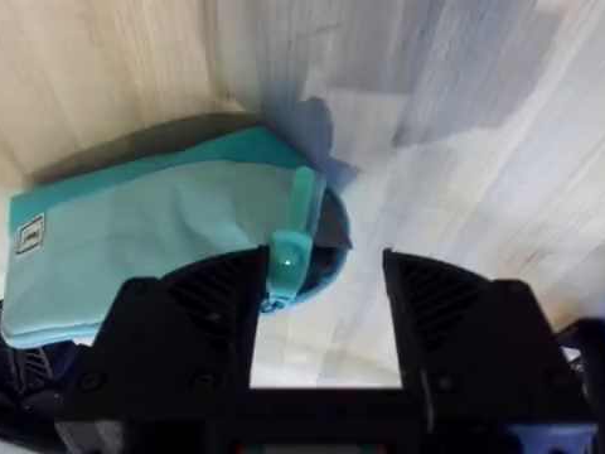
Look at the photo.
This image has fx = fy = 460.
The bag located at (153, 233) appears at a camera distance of 23.3 cm.
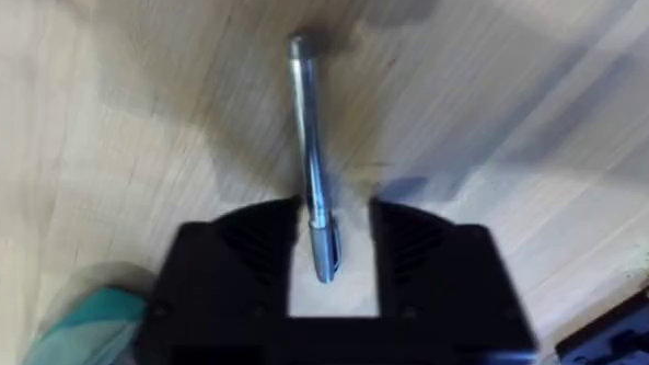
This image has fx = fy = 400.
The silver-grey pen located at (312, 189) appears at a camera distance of 19.1 cm.
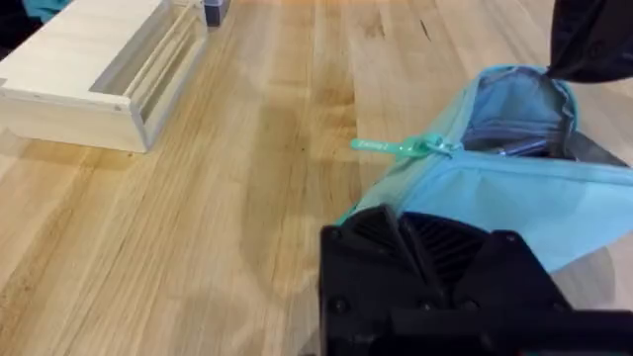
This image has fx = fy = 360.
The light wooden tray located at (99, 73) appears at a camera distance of 27.9 cm.
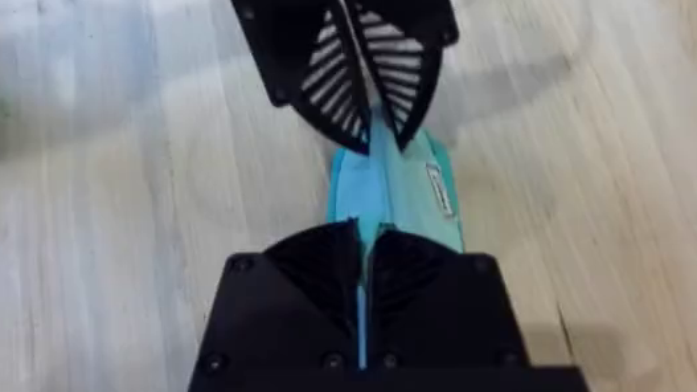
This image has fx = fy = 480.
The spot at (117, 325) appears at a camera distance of 32.4 cm.
